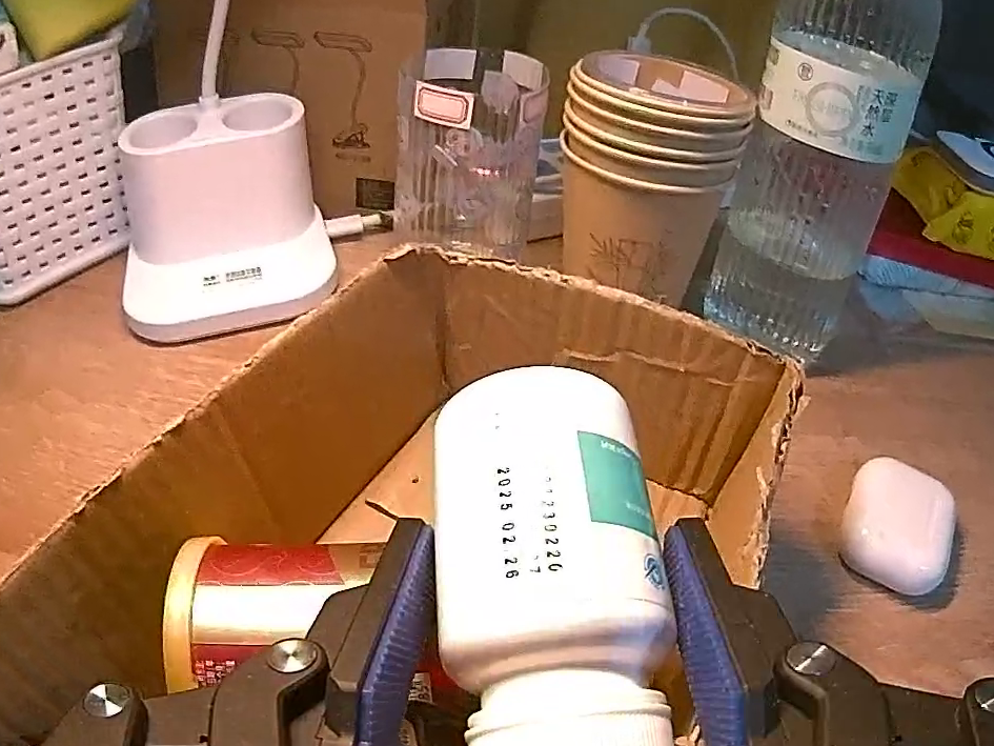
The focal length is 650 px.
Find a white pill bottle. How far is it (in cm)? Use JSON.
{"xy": [555, 619], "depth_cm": 9.1}
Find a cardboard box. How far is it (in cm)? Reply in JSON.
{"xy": [322, 423], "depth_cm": 18.1}
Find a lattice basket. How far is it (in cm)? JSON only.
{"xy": [35, 162], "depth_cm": 22.0}
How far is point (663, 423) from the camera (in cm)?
20.4
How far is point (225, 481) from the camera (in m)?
0.150
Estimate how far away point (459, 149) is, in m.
0.232
